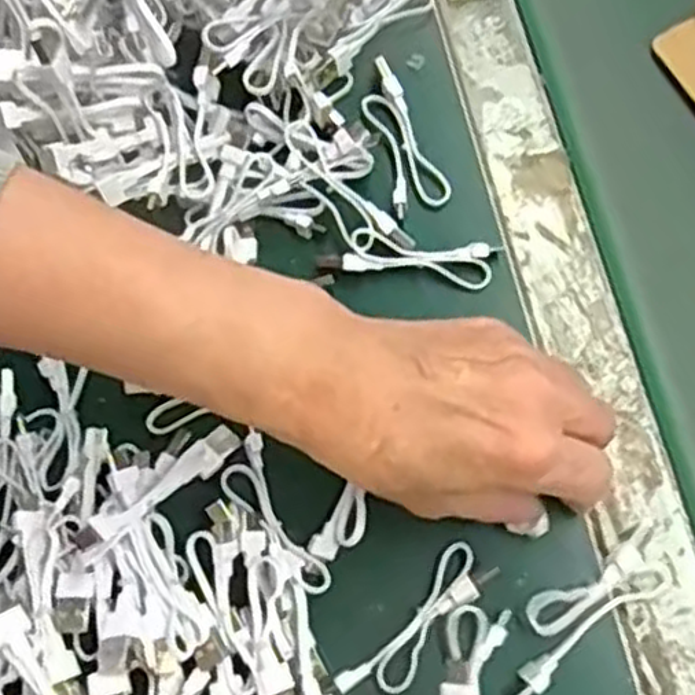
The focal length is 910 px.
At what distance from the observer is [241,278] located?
31.0 cm

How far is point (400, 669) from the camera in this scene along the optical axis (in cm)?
36.1

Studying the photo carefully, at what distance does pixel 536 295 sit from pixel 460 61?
0.128m

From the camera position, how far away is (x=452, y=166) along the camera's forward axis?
0.426 meters

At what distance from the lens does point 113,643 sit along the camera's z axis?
35.0 centimetres

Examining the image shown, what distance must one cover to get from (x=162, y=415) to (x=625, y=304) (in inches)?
8.37

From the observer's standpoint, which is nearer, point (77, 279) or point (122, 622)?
point (77, 279)

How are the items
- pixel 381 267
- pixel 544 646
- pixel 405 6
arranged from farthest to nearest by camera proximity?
pixel 405 6
pixel 381 267
pixel 544 646

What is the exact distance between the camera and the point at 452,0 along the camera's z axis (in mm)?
456

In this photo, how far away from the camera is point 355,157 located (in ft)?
1.352

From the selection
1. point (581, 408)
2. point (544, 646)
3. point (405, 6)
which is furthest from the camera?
point (405, 6)

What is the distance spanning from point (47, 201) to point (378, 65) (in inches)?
7.59

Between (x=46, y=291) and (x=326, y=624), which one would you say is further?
(x=326, y=624)

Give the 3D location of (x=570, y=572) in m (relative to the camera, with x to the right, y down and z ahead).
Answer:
(0.093, 0.093, 0.376)

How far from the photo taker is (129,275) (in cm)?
28.8

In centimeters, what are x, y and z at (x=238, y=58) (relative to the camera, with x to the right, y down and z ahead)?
(-4.8, -12.9, 40.4)

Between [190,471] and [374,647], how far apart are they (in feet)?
0.335

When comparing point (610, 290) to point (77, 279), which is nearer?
point (77, 279)

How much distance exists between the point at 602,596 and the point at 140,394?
0.210 metres

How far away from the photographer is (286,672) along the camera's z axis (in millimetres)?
355

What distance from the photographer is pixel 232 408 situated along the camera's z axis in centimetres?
30.0

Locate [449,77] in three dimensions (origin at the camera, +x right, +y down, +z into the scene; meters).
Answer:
(0.051, -0.134, 0.444)

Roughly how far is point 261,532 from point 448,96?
0.226m
